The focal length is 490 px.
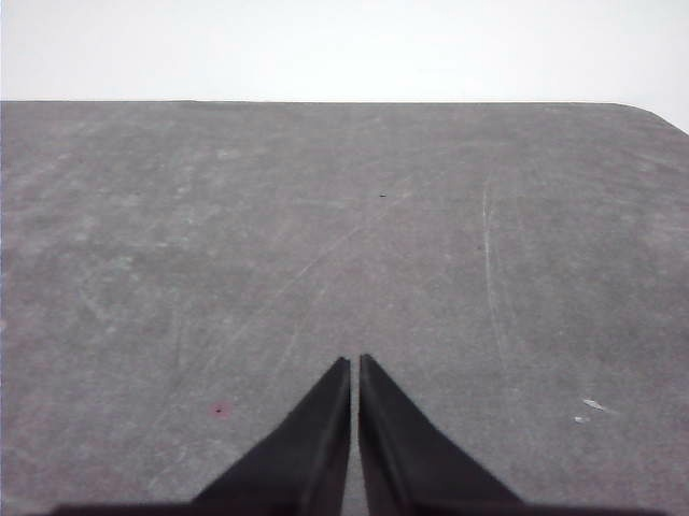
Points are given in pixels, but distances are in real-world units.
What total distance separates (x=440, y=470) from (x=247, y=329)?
23.9cm

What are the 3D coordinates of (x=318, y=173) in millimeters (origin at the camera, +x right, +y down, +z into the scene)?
(-36, -84, 493)

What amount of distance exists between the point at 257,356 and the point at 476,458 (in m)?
0.130

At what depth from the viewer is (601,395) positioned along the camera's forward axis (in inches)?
10.18

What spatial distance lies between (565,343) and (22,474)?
0.947 feet

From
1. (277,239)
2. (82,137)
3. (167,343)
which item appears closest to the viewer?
(167,343)

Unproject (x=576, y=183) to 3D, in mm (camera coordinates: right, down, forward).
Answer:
(216, -71, 475)

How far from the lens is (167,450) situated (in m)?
0.231

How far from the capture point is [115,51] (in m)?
0.660

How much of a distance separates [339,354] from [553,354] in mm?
124

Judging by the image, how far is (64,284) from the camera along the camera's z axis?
337 mm

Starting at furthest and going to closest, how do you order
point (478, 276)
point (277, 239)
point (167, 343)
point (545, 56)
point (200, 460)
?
point (545, 56) → point (277, 239) → point (478, 276) → point (167, 343) → point (200, 460)

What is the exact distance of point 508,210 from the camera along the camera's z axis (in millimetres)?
428

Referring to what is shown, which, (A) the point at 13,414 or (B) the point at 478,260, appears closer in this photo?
(A) the point at 13,414

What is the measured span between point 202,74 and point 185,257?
1.342 feet

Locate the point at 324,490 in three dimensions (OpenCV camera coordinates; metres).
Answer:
(-0.005, 0.037, 0.077)

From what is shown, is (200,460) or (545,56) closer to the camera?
(200,460)

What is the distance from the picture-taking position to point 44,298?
32.3 centimetres

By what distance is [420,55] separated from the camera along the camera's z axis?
26.11 inches

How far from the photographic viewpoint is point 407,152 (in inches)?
21.33

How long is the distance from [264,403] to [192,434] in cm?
3.7

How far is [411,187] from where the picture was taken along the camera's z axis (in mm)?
467

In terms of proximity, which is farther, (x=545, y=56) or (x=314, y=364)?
(x=545, y=56)
